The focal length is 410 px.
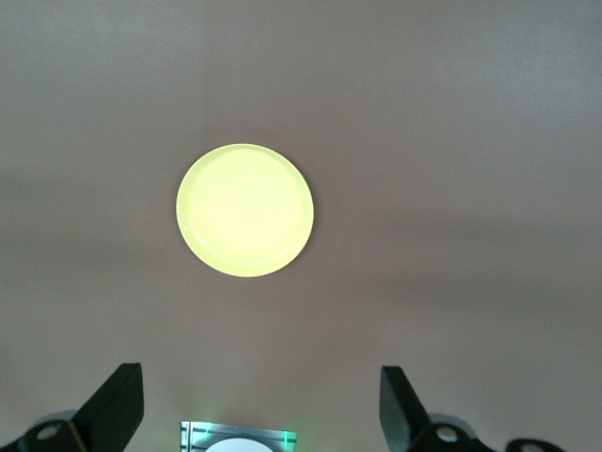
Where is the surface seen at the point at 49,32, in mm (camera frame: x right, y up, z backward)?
(-318, 245, -502)

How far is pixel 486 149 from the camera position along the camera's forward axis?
0.537 meters

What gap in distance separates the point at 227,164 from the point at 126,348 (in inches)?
13.27

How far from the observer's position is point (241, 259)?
22.61 inches

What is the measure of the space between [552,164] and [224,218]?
1.467ft

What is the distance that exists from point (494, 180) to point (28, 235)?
662 millimetres

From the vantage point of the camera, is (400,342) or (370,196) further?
(400,342)

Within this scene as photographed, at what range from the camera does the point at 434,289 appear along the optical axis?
0.592 metres

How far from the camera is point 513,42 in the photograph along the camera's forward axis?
0.501 meters

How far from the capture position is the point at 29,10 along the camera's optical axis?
1.625ft

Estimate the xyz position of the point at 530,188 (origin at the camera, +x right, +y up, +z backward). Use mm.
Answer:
(311, 51, -550)

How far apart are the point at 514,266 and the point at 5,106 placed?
2.413 ft

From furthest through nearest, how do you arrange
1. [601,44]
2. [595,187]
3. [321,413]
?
1. [321,413]
2. [595,187]
3. [601,44]

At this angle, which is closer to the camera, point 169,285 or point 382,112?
point 382,112

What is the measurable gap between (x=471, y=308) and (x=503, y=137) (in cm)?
24.8

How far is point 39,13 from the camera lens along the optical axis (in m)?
0.495

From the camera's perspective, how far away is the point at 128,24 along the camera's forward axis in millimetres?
499

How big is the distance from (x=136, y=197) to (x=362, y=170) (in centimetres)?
31.5

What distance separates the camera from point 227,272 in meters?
0.586

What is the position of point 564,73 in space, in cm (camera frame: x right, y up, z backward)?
(33.1, 19.1, -51.0)

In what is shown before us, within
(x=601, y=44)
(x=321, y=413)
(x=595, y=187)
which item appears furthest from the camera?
(x=321, y=413)

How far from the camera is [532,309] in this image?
59.9 centimetres
